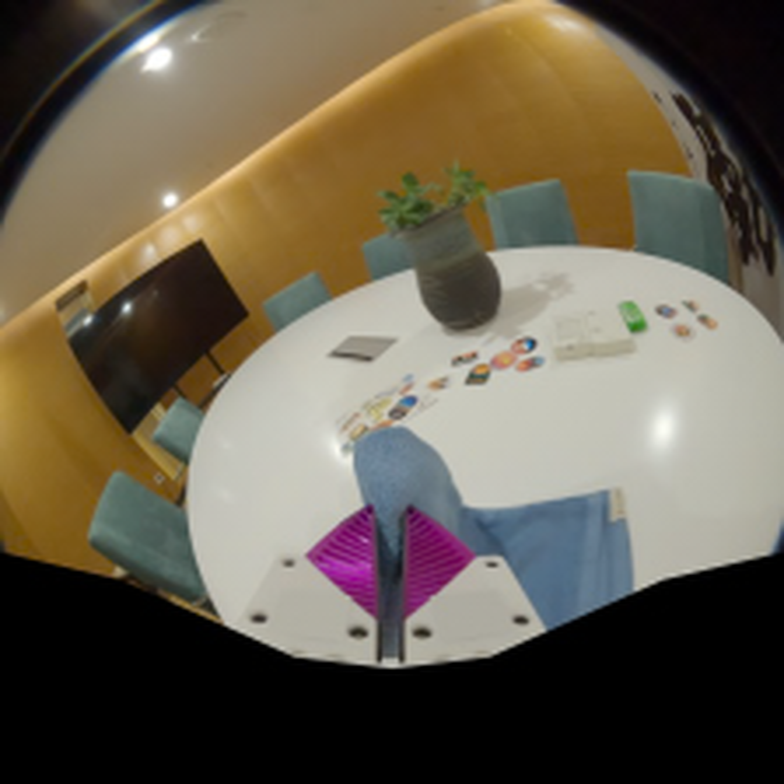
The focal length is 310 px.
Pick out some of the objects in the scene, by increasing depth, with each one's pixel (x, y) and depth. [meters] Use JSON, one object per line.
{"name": "round colorful sticker", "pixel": [505, 358], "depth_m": 0.557}
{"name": "round colorful sticker", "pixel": [526, 344], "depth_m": 0.559}
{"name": "dark vase", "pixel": [460, 285], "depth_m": 0.630}
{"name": "green potted plant", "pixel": [460, 285], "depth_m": 0.630}
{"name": "gray notebook", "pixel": [362, 348], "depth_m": 0.968}
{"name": "teal chair", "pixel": [530, 215], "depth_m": 1.219}
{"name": "teal chair", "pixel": [180, 425], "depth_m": 1.355}
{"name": "teal chair", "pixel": [383, 257], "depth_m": 1.881}
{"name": "teal chair", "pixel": [302, 295], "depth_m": 2.132}

